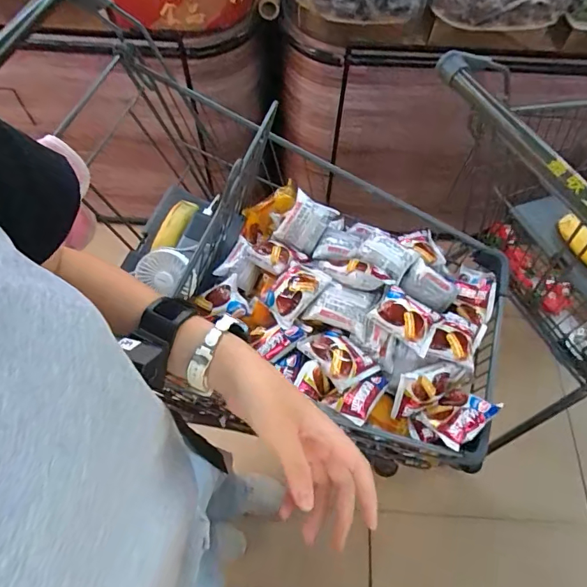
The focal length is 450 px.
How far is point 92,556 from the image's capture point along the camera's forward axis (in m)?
0.220

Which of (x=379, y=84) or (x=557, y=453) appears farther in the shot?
(x=557, y=453)

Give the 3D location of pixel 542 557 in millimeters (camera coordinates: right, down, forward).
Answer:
(640, 679, 1155)

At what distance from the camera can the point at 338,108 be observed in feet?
3.663

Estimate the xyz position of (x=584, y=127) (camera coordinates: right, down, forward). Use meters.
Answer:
(0.711, -0.406, 1.090)

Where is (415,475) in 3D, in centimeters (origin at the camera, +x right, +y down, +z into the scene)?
(34.4, 51.5, 126.9)

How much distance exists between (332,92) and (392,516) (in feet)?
3.656

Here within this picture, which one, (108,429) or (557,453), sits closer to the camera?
(108,429)

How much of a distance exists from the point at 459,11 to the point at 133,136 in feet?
2.755

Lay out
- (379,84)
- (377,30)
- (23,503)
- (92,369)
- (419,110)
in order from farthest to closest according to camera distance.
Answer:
(419,110) > (379,84) > (377,30) > (92,369) > (23,503)

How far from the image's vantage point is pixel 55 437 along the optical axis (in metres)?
0.216

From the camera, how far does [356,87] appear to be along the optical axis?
1057 millimetres

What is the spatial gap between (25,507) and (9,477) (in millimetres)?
15

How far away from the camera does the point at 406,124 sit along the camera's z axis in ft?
3.995

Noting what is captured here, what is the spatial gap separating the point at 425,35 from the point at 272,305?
781mm

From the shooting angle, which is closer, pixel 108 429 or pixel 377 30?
pixel 108 429

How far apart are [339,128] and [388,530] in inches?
42.30

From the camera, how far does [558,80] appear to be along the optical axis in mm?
1044

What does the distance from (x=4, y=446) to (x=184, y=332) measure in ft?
0.628

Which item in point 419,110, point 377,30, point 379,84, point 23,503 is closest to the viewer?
point 23,503

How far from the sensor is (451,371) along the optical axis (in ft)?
2.230

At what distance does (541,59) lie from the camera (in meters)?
1.013

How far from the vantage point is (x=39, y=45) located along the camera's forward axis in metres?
0.995
